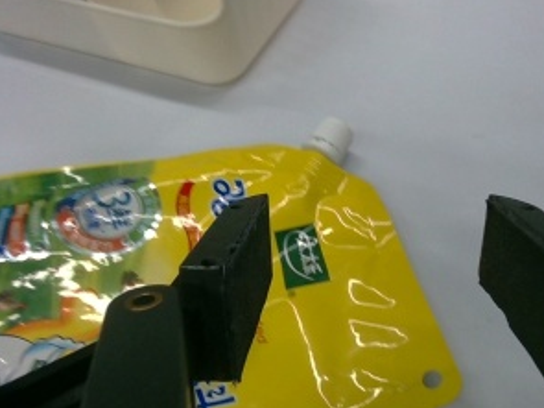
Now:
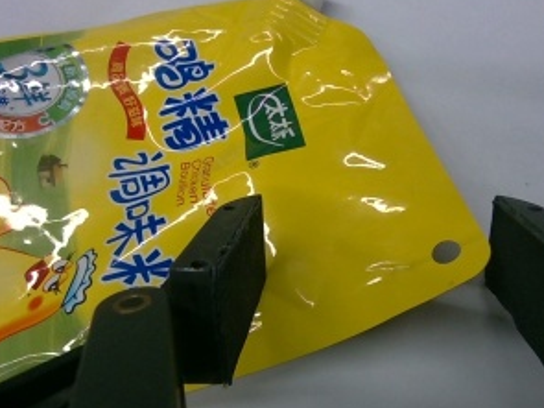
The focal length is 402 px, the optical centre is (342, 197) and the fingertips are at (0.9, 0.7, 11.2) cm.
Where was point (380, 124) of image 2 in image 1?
[385, 266]
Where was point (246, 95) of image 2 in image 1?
[283, 231]
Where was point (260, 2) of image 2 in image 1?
[296, 155]
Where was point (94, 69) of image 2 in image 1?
[166, 201]
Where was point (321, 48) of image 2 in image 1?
[341, 197]
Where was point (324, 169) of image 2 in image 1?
[344, 302]
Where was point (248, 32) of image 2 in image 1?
[286, 179]
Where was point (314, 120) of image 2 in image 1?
[336, 259]
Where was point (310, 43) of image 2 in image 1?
[333, 192]
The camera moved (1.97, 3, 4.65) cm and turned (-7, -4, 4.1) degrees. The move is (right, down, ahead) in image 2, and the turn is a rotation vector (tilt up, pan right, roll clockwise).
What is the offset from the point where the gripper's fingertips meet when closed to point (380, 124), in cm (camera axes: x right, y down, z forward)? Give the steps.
Same point in image 1: (385, 266)
Lens distortion: small
With the camera's turn undone = (385, 266) rotated by (7, 4, -4.1) degrees = (416, 212)
Shift in y = 212 - 124 = 88 px
Pixels from centre = 212 - 197 = 15 px
Depth = (focal length * move down - pixels from centre * move ahead) / shift = (402 * 3 - 15 * 4.65) / 88 = (1206 - 69.75) / 88 = 1136.25 / 88 = 12.9 cm
Right of the camera = (x - centre x) * depth / focal length = (380 - 342) * 12.9 / 402 = 1.2 cm
Down from the camera = (y - centre y) * depth / focal length = (124 - 197) * 12.9 / 402 = -2.3 cm
Offset = (right, down, depth) - fingertips = (1.2, -2.3, 12.9) - (0.9, 0.7, 11.2) = (0.3, -3.0, 1.7) cm
Between the fingers? no
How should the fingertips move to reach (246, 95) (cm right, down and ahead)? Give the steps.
Same point in image 1: (283, 231)
Lens distortion: small
With the camera's turn undone = (283, 231) rotated by (7, 4, -4.1) degrees = (312, 185)
Shift in y = 185 - 95 = 90 px
Pixels from centre = 185 - 197 = -12 px
Depth = (focal length * move down - pixels from centre * move ahead) / shift = (402 * 3 - (-12) * 4.65) / 90 = (1206 - (-55.8)) / 90 = 1261.8 / 90 = 14.0 cm
Right of the camera = (x - centre x) * depth / focal length = (246 - 342) * 14.0 / 402 = -3.3 cm
Down from the camera = (y - centre y) * depth / focal length = (95 - 197) * 14.0 / 402 = -3.6 cm
Offset = (right, down, depth) - fingertips = (-3.3, -3.6, 14.0) - (0.9, 0.7, 11.2) = (-4.2, -4.3, 2.8) cm
Between the fingers? no
